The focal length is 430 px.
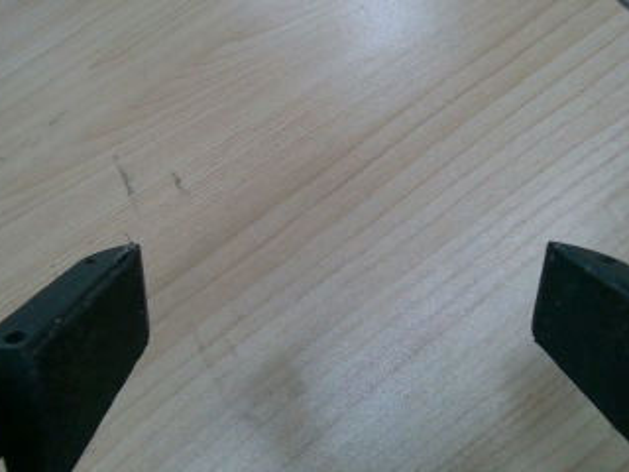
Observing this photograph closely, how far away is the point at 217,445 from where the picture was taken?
13.0cm

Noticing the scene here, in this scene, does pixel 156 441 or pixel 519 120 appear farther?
pixel 519 120

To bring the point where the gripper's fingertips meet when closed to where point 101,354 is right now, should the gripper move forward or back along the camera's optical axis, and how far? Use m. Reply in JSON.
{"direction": "back", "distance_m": 0.036}

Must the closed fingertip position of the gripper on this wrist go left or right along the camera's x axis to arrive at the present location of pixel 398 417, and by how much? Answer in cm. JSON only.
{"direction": "right", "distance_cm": 2.0}

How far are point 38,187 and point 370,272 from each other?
6.73 inches

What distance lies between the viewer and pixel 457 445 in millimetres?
117

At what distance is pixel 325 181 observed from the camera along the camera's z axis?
16.8cm

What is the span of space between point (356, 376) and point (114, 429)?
83 mm

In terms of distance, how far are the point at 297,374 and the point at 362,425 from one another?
0.081ft

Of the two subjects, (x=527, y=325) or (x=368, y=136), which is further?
(x=368, y=136)

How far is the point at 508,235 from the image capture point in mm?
142

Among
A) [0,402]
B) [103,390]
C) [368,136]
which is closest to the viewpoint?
[0,402]

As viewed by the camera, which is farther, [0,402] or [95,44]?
[95,44]

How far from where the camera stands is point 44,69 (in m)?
0.254

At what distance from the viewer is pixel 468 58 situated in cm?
18.1

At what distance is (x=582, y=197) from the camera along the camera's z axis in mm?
142

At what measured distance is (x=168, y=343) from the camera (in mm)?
150

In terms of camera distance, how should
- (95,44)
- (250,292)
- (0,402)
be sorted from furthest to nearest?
(95,44) > (250,292) > (0,402)

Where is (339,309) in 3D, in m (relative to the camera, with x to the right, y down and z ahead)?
(0.008, 0.024, 0.143)

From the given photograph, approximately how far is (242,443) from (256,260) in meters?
0.062

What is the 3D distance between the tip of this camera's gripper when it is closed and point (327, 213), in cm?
5.0

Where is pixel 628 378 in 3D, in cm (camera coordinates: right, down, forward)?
(5.1, 2.3, 7.2)

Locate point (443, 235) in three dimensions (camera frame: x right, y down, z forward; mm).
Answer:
(43, 0, 147)

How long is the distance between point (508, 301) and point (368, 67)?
0.385 ft

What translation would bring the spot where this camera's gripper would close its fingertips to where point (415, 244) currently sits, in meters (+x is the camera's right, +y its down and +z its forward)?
(0.030, -0.005, 0.034)

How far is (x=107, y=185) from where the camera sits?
19.4 cm

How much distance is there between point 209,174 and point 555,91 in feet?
0.459
